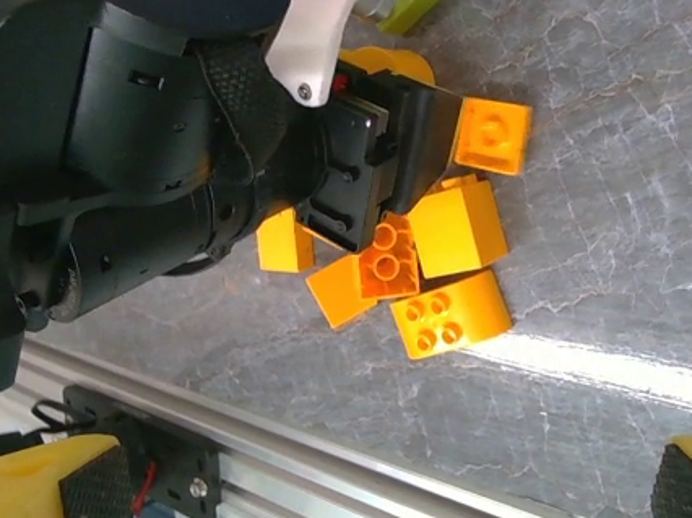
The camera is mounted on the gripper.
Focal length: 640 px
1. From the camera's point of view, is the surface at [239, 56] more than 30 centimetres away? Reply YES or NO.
NO
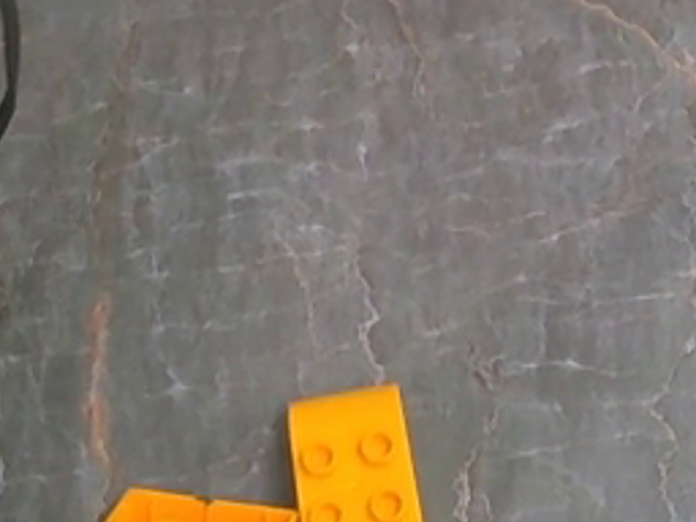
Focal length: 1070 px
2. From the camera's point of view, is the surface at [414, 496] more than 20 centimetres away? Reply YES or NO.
YES
